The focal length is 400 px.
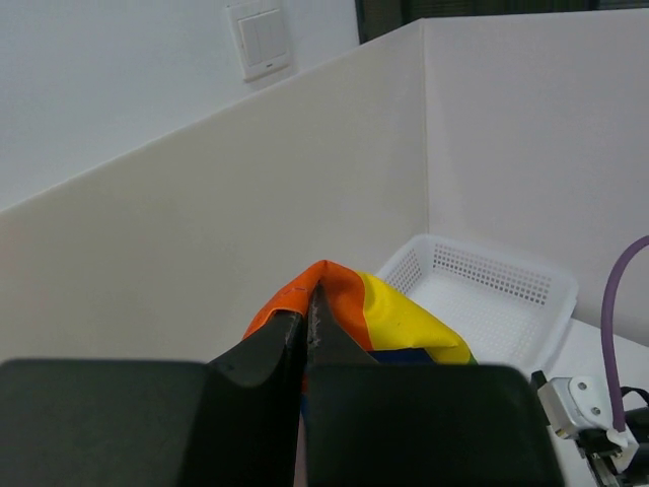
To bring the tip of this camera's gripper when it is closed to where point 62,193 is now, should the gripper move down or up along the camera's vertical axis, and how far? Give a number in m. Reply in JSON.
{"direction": "up", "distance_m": 0.068}

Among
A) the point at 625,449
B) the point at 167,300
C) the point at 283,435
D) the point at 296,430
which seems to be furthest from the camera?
the point at 167,300

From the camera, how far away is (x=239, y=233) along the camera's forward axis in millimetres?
546

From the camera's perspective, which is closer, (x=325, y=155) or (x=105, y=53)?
(x=105, y=53)

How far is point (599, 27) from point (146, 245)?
668 mm

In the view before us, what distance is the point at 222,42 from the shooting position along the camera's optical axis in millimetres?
496

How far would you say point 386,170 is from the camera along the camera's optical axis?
766mm

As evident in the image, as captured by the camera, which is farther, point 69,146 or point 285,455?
point 69,146

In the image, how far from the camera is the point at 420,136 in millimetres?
819

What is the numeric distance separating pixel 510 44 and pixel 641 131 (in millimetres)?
236

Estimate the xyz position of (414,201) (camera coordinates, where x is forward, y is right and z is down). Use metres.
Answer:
(0.881, 0.198, -0.101)

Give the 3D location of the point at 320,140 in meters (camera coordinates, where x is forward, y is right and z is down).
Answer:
(0.609, -0.005, -0.163)

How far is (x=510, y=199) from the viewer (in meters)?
0.78

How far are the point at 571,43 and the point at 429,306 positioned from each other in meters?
0.55

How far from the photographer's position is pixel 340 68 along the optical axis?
59.7cm

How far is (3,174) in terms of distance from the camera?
37.1 cm

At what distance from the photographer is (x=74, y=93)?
396 millimetres

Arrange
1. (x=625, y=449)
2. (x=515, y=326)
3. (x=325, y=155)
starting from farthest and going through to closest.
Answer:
(x=515, y=326) > (x=325, y=155) > (x=625, y=449)

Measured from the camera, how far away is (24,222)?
0.36m

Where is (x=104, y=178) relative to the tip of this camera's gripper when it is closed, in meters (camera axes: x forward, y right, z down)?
(0.248, -0.215, -0.086)

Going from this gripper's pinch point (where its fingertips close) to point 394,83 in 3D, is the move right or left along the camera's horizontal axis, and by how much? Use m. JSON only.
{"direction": "right", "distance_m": 0.131}

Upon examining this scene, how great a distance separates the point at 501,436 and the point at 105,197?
44.6 centimetres

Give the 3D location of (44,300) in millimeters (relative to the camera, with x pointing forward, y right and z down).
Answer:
(387, -275, 53)

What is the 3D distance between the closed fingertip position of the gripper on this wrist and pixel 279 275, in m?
0.49

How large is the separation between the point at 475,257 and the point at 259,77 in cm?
59.3

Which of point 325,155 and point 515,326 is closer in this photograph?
point 325,155

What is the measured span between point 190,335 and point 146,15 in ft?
1.26
